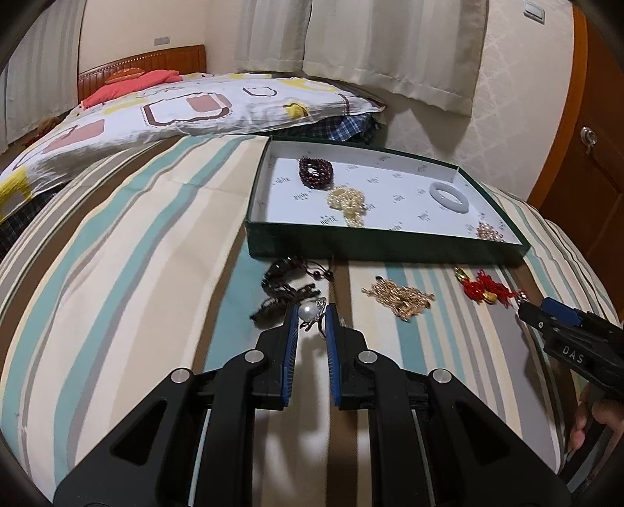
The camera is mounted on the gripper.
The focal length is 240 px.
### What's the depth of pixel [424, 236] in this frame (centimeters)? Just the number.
18.3

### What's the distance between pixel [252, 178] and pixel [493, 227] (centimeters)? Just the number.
34.4

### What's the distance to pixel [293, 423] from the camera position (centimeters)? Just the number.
10.4

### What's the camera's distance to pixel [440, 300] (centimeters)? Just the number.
17.9

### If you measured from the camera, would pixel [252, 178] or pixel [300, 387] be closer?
pixel [300, 387]

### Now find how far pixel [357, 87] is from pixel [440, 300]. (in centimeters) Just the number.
108.4

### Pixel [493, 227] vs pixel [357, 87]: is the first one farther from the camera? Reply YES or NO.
NO.

